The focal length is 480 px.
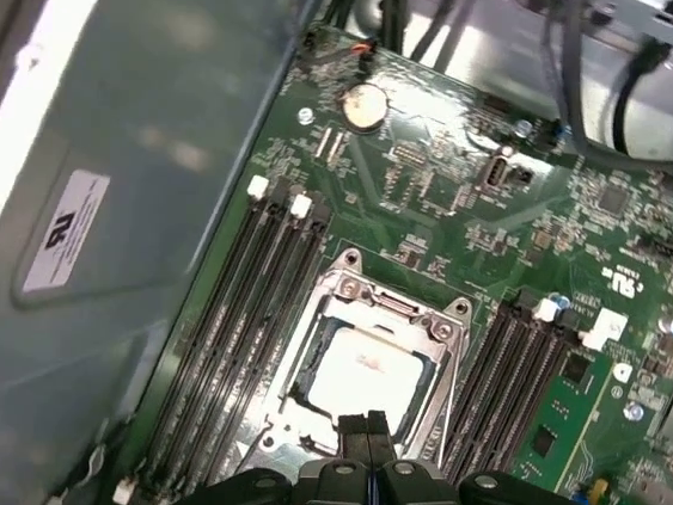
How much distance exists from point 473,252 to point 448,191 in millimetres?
30

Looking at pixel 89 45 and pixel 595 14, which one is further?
pixel 595 14

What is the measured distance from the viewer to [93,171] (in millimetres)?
111

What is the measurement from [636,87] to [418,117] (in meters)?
0.112

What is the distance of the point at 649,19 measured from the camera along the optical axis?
143mm

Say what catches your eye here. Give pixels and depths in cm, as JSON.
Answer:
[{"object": "cpu", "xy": [366, 374], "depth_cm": 21.2}]

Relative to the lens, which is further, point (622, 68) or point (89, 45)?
point (622, 68)

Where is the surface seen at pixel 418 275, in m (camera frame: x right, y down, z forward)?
(0.038, 0.010, 0.220)

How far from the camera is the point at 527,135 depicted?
0.218m

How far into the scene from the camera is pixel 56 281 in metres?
0.116

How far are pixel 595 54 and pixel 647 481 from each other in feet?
0.643

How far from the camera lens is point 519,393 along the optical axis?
21.6 cm

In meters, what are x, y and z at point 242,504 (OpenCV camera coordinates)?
(-0.019, 0.052, 0.097)

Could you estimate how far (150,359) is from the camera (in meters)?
0.220

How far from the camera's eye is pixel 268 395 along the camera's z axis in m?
0.220

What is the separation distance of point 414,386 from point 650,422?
0.113 meters

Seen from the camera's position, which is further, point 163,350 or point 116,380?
point 163,350

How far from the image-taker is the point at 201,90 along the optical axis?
0.150 meters
